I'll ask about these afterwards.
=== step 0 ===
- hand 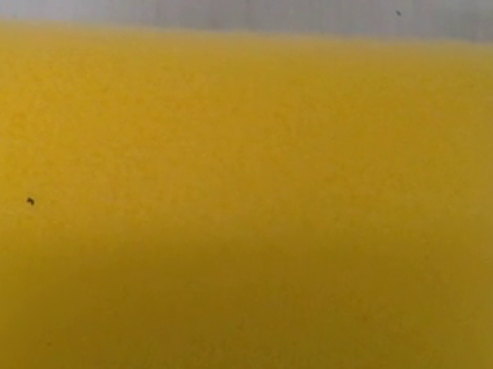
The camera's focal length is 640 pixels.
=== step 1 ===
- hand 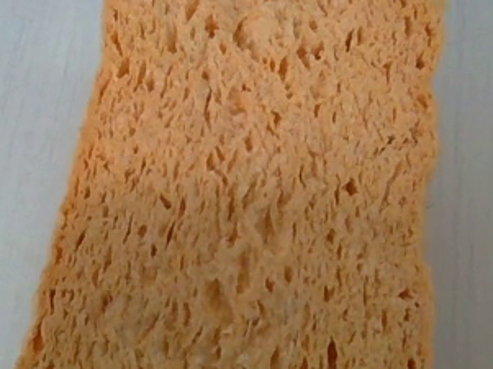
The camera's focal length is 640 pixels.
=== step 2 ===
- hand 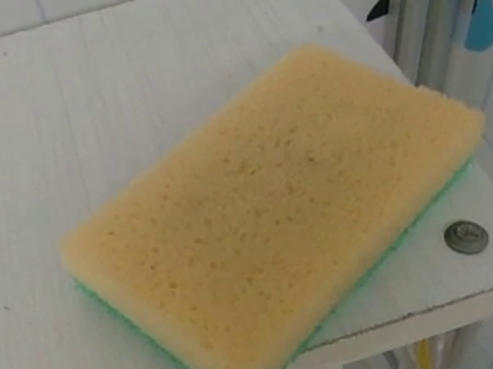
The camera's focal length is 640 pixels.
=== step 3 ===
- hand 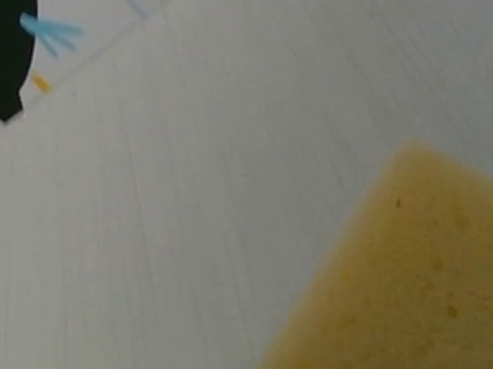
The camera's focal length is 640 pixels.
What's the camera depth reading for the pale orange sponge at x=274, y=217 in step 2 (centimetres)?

17.9

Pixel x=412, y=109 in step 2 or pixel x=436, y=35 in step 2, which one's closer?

pixel x=412, y=109 in step 2

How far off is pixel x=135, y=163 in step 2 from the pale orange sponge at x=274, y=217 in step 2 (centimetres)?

6.9

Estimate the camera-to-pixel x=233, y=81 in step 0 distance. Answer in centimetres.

7.3

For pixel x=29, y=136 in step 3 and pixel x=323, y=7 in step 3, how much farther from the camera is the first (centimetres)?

5.5

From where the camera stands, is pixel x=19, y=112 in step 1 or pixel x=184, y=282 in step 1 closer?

pixel x=184, y=282 in step 1

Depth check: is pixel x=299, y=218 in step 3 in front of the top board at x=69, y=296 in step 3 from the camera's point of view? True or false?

True.

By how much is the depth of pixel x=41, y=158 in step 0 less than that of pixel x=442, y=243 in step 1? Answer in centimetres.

4.7

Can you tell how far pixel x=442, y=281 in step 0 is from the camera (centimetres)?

7.2

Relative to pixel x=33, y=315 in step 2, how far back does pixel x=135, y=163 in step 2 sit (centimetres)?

4.2

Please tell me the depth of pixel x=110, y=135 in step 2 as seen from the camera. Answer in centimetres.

23.8

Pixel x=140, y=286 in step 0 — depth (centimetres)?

6.8

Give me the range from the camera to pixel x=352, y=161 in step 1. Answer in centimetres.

8.4

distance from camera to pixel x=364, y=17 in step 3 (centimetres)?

18.4

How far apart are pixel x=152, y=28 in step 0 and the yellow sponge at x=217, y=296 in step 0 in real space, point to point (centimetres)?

9.2

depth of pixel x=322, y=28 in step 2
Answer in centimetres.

27.3

